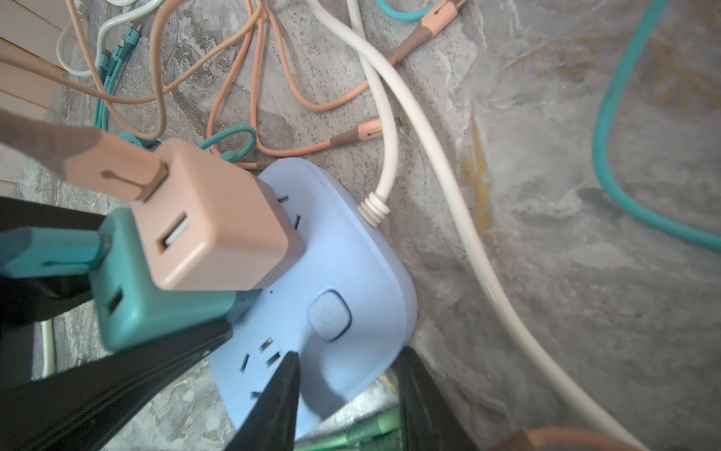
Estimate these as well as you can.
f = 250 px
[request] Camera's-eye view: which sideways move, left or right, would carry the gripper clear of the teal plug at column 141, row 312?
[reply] Right
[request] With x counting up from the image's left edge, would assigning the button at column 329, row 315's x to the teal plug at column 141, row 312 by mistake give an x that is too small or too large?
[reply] Too large
